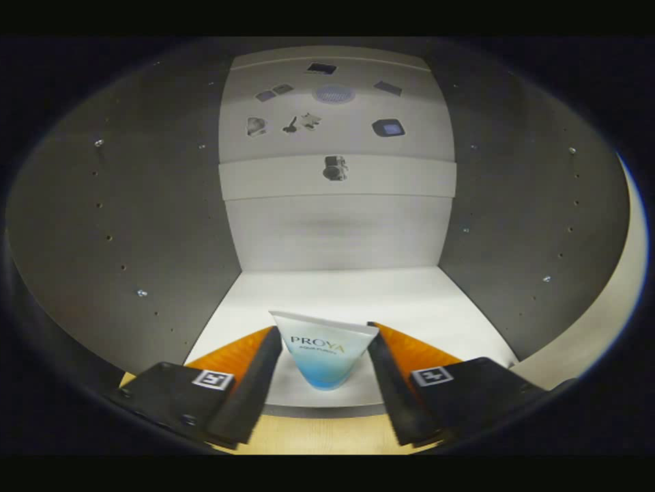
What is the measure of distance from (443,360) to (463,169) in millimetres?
298

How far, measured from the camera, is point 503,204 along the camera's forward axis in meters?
0.189

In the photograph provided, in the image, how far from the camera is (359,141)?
28.1cm

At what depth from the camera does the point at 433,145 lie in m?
0.276

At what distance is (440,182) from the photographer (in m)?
0.296

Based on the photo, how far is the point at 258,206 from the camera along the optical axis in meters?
0.317

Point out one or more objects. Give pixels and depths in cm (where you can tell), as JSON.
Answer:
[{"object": "shelf floor", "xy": [344, 294], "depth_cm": 29.8}, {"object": "open cabinet", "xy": [153, 226]}]

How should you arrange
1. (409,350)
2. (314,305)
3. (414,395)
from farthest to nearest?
(314,305), (409,350), (414,395)

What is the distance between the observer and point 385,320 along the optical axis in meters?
0.238

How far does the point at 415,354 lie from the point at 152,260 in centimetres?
22.4

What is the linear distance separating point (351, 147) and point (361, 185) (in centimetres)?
6.5

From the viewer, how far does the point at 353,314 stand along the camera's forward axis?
0.254 meters

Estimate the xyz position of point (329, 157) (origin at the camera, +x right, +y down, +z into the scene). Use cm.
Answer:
(0.3, -14.1, 28.9)

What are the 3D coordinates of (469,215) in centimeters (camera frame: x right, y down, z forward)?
(19.7, -5.0, 26.3)

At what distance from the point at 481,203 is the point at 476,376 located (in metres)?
0.252

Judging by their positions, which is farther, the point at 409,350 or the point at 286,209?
the point at 286,209

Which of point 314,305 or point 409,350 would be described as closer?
point 409,350

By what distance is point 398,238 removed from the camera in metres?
0.342
